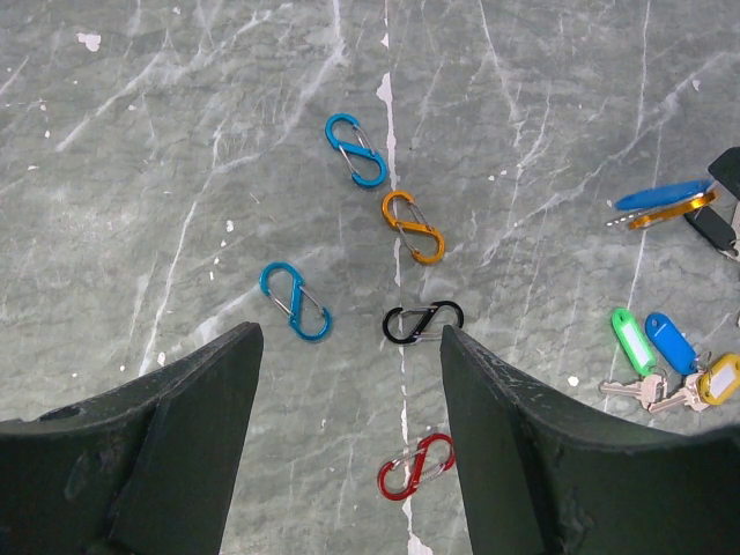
If motion from the blue-tagged key seen at (661, 332)'s position to the blue S-shaped clip seen at (363, 149)'s position continued one more equal step, would it end up to the left or right of the blue S-shaped clip seen at (363, 149)?
Options: right | left
left
Is pulling the yellow-tagged key seen at (715, 386) to the left in the photo a way to move it away from the blue S-shaped clip seen at (363, 149)?
Options: no | yes
no
Ignoring the half of the frame that the yellow-tagged key seen at (715, 386) is in, which half remains to look at, left or right?
Options: right | left
left
Swinging the camera right or left: which one points it more away from the blue-tagged key seen at (661, 332)?
Options: right | left
left
